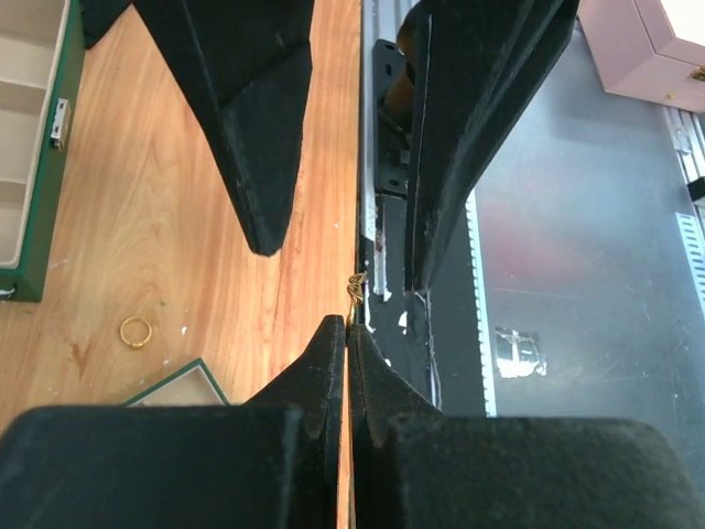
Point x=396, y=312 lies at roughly 17.0 in from the camera.
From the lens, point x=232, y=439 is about 1.3 in away.
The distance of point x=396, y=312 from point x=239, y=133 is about 13.2 in.
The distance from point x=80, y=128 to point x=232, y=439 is 16.8 in.
